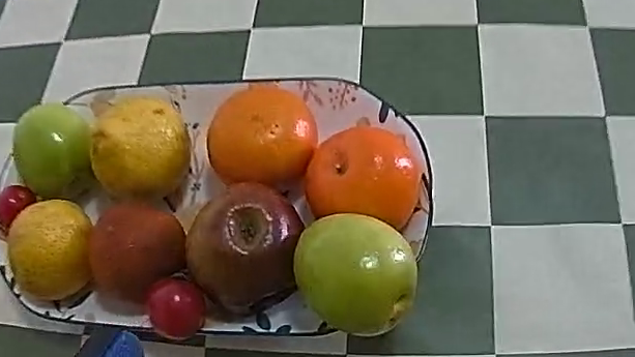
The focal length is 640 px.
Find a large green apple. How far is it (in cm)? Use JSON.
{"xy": [356, 265], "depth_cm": 28.1}
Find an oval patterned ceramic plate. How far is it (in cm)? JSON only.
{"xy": [340, 107], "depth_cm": 38.9}
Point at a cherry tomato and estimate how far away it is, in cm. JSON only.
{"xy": [173, 302], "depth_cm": 29.9}
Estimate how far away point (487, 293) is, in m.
0.349
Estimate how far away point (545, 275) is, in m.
0.352
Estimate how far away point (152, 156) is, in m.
0.338
